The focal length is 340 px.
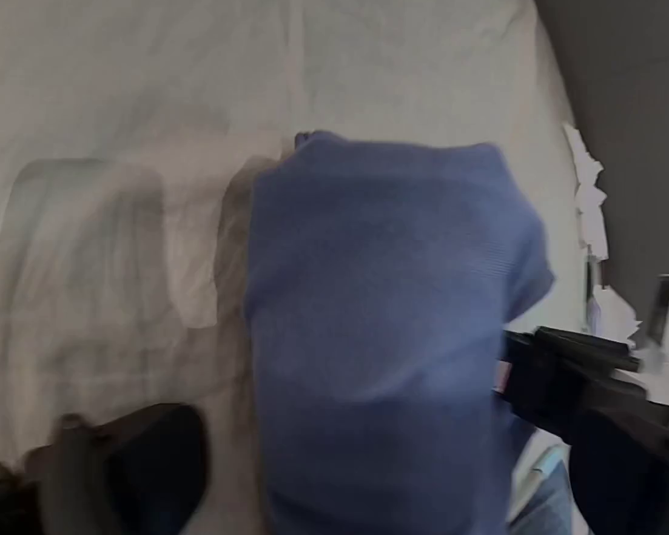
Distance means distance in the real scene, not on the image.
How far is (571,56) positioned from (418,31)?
80.1cm

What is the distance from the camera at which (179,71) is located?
97 mm

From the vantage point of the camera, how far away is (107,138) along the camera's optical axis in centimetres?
8.3

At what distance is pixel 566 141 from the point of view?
0.515 m

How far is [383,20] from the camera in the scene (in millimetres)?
174

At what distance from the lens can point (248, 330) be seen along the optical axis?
0.103 meters

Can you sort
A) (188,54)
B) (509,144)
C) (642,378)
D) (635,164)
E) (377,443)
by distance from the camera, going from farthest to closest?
(635,164) → (509,144) → (642,378) → (188,54) → (377,443)

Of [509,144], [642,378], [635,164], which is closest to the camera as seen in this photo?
[642,378]

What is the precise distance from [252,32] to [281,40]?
0.014 metres

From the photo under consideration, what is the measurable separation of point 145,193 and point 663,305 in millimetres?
240

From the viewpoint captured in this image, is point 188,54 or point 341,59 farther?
point 341,59

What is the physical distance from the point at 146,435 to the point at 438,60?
0.265 metres

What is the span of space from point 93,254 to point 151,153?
1.33 inches

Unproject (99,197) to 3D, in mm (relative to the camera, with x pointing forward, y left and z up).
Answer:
(81, 66, 17)

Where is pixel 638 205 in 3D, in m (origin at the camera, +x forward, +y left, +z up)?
(0.521, -0.632, 0.121)

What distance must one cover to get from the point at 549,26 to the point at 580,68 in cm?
19.3

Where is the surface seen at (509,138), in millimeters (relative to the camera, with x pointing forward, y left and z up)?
(285, -165, 124)

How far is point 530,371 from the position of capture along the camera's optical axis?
0.155 meters

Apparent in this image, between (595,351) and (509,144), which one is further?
(509,144)

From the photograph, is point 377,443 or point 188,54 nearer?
point 377,443

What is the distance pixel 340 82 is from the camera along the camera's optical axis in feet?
0.481

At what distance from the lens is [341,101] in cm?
14.6

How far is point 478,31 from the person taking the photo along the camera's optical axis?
0.941ft
